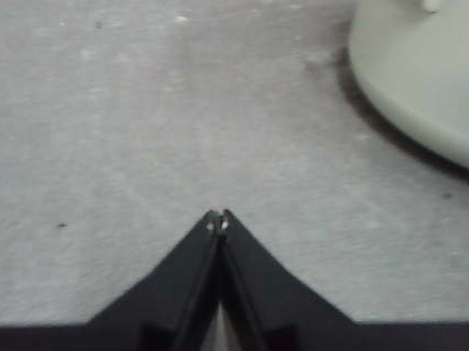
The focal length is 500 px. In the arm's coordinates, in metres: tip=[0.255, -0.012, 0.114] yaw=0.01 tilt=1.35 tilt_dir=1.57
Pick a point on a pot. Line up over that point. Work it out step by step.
Pot: at (458, 38)
Where the gripper would land: below the image
Gap right in the image ≈ 0.125 m
Gap up in the image ≈ 0.148 m
Image right, in the arm's axes = (cos(yaw), sin(yaw)) = (cos(0.01), sin(0.01)) = (1.000, 0.010)
Image up, in the arm's axes = (-sin(yaw), cos(yaw)) = (-0.010, 1.000)
Move = gap right × image right + gap up × image up = 0.125 × (1.000, 0.010) + 0.148 × (-0.010, 1.000) = (0.124, 0.149) m
New position = tip + move = (0.255, -0.012) + (0.124, 0.149) = (0.379, 0.137) m
Distance to move = √(0.124² + 0.149²) = 0.194 m
Lined up before the move (within 0.02 m)? 0.194 ≥ 0.02, so no
